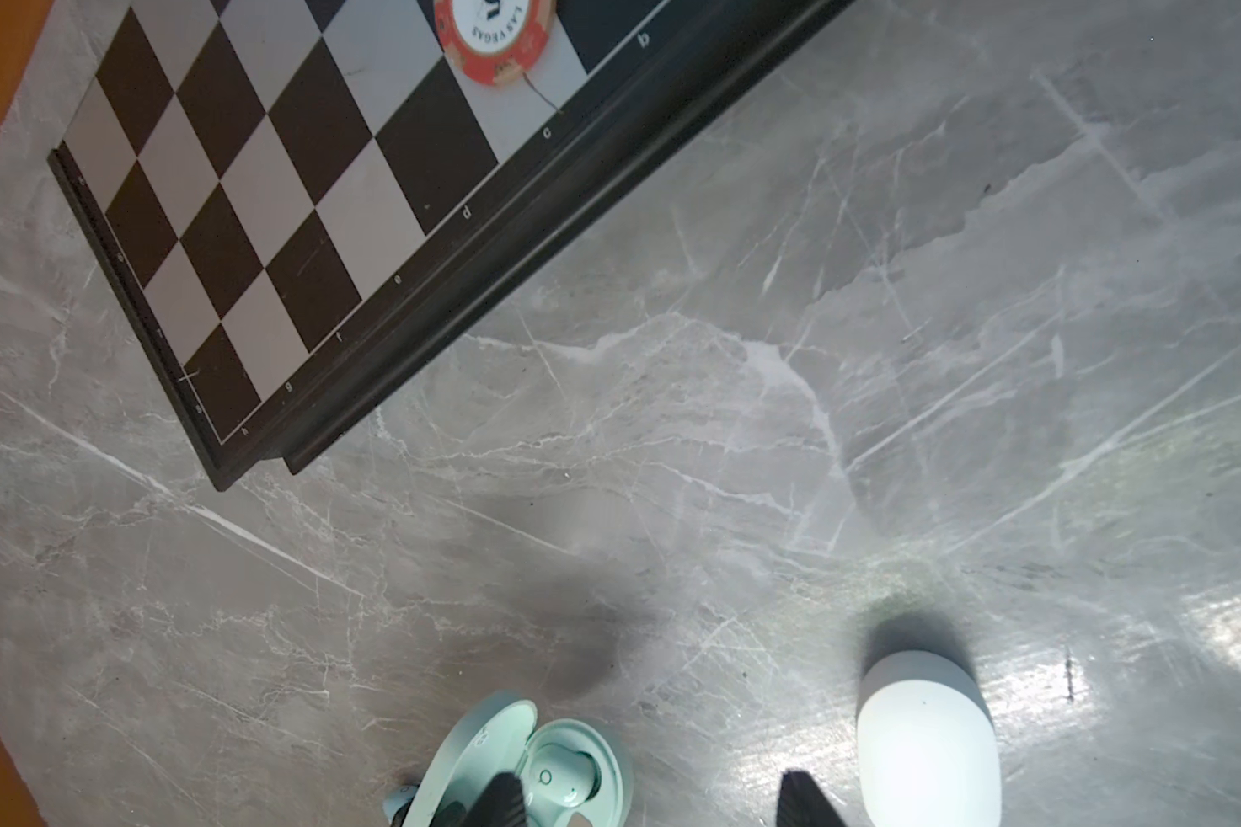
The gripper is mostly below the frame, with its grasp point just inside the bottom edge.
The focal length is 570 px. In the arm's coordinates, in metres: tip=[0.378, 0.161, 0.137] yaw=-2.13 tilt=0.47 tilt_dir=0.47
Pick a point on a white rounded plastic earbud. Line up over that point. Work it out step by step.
White rounded plastic earbud: at (559, 776)
Where the gripper would land: (780, 550)
Error right in the image ~ -0.055 m
Error up in the image ~ -0.058 m
Image right, in the arm's axes = (cos(yaw), sin(yaw)) = (cos(-2.13), sin(-2.13)) = (-0.531, -0.848)
Image up, in the arm's axes = (-sin(yaw), cos(yaw)) = (0.848, -0.531)
Move = error right * image right + error up * image up = -0.055 * (-0.531, -0.848) + (-0.058) * (0.848, -0.531) = (-0.020, 0.077) m
Goal = tip + move = (0.378, 0.161) + (-0.020, 0.077) = (0.358, 0.238) m
Distance to move = sqrt((-0.020)**2 + 0.077**2) = 0.080 m
Lined up before moving (within 0.02 m)? 0.080 >= 0.02, so no
